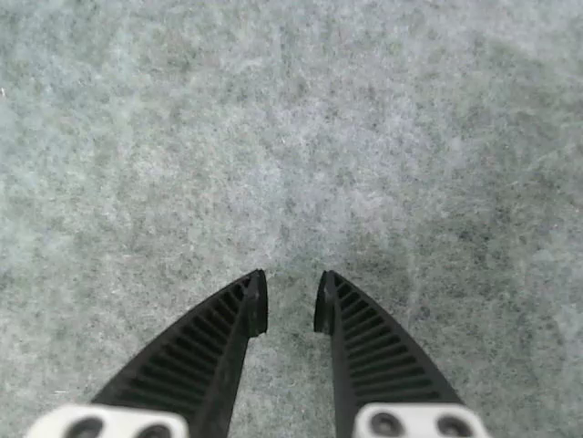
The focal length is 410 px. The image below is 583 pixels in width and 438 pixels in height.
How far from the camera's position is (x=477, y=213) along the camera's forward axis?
13.8 cm

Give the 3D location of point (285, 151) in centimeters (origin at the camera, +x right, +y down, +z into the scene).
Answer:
(0.0, -2.1, 14.2)

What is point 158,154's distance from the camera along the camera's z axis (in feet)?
0.470

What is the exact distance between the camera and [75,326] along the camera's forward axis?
0.138 meters

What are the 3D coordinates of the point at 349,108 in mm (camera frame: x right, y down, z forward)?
(22, -36, 142)

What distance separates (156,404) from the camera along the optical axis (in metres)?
0.074

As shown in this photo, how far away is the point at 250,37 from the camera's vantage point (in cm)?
14.6

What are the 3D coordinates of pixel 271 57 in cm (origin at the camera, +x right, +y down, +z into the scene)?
(-0.5, -5.4, 14.5)

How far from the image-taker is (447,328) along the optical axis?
135mm

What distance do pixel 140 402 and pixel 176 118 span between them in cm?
9.8

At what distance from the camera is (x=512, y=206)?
13.7 centimetres

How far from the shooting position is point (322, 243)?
139 mm

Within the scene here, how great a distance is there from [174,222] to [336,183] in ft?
0.186

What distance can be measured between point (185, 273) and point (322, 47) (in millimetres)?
90

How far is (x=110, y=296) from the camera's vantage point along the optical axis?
5.47 inches

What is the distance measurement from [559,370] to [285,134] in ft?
0.384

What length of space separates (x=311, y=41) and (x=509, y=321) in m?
0.114

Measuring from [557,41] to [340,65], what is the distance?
7.5 cm
